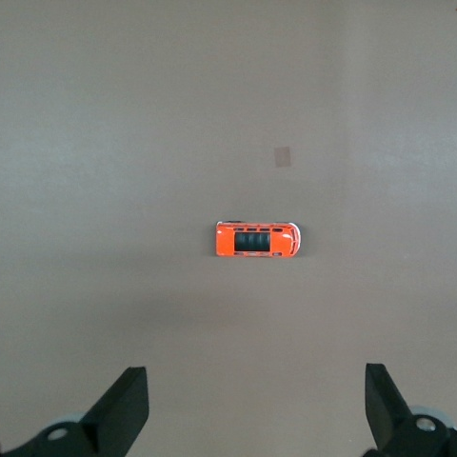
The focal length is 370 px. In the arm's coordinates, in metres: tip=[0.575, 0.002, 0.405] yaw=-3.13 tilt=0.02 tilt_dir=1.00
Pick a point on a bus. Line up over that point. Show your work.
Bus: pixel (257, 240)
Where the gripper would land: (277, 249)
Gap right in the image ≈ -0.029 m
Gap up in the image ≈ 0.014 m
Image right, in the arm's axes = (cos(yaw), sin(yaw)) = (cos(-3.13), sin(-3.13)) = (-1.000, -0.012)
Image up, in the arm's axes = (-sin(yaw), cos(yaw)) = (0.012, -1.000)
Move = gap right × image right + gap up × image up = -0.029 × (-1.000, -0.012) + 0.014 × (0.012, -1.000) = (0.029, -0.014) m
Target = tip + move = (0.575, 0.002) + (0.029, -0.014) = (0.604, -0.012) m
Distance to move = √(0.029² + (-0.014)²) = 0.032 m
Lined up before the move (within 0.02 m)? 0.032 ≥ 0.02, so no
